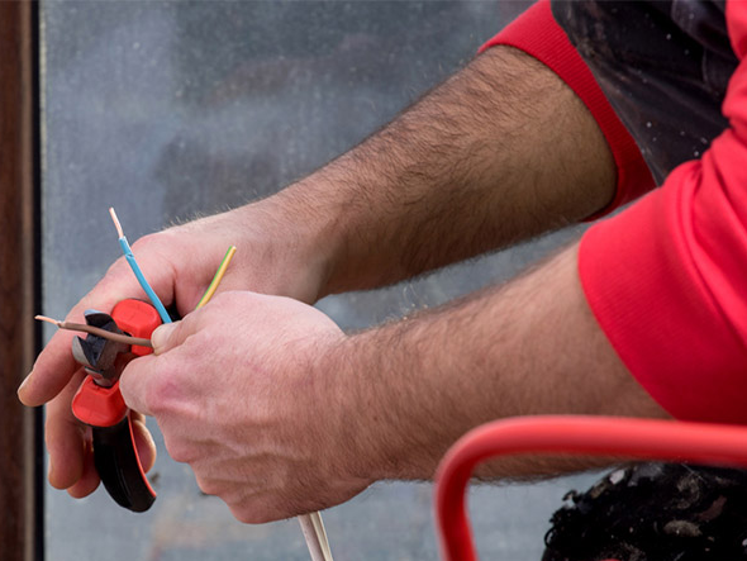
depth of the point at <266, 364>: 92 centimetres.
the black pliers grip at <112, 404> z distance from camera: 104 centimetres.
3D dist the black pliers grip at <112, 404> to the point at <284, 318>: 14 centimetres.
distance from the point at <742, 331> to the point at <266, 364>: 23 centimetres.
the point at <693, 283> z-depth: 77 centimetres.
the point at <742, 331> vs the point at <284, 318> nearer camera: The point at <742, 331>.
